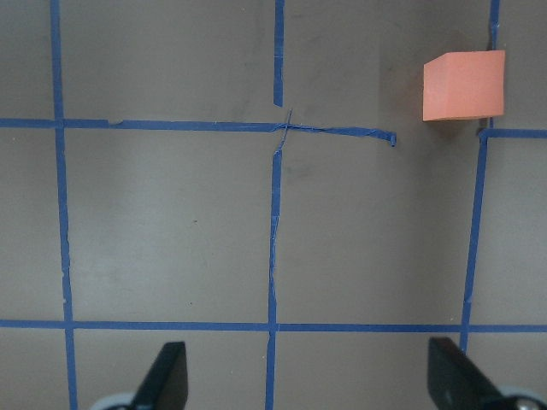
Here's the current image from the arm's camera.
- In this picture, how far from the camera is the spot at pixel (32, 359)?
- Approx. 48.1 cm.
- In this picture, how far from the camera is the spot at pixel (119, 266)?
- Approx. 46.6 cm.
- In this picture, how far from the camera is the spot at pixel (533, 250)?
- Approx. 47.3 cm.
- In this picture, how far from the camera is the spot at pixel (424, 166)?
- Approx. 45.6 cm.
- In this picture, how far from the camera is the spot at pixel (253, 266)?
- Approx. 46.9 cm.
